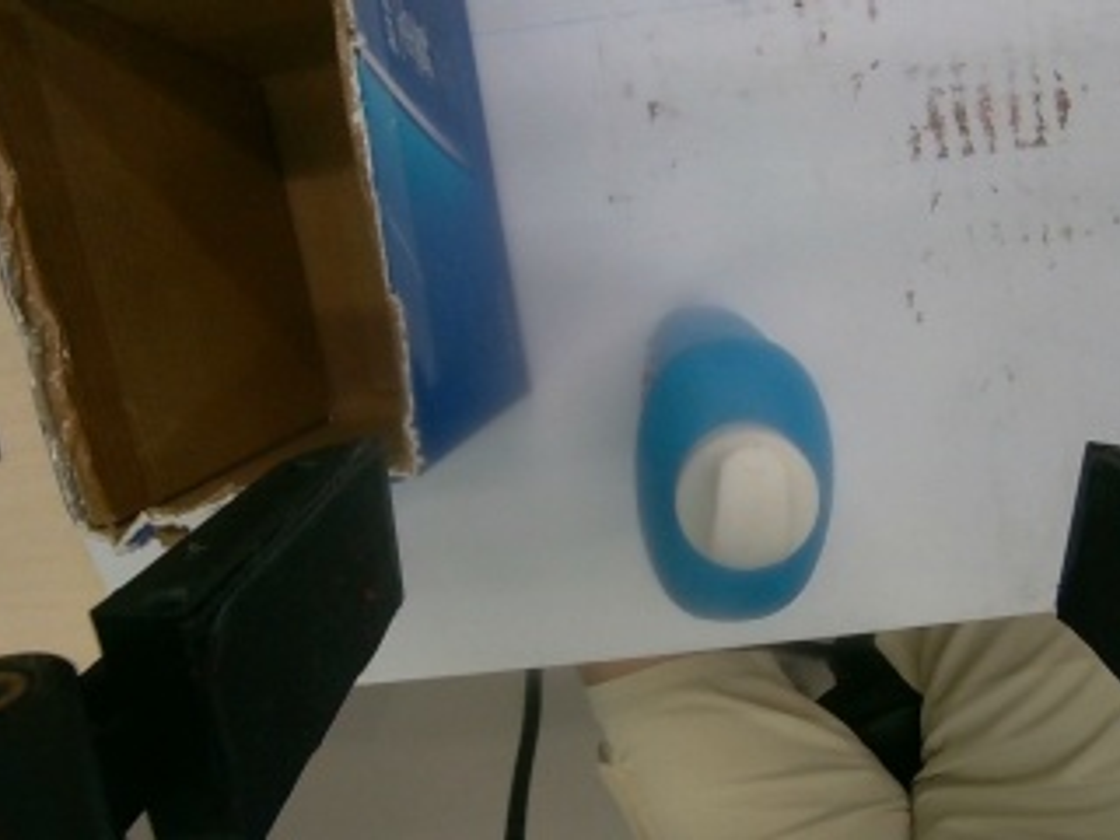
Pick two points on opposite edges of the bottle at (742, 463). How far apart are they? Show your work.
Real size ≈ 5.0 cm
Edge pixels: (638, 463), (831, 463)
Size in pixels = 831 - 638 = 193 px
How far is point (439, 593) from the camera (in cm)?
37.6
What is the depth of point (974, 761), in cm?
53.5
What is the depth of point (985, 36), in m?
0.329
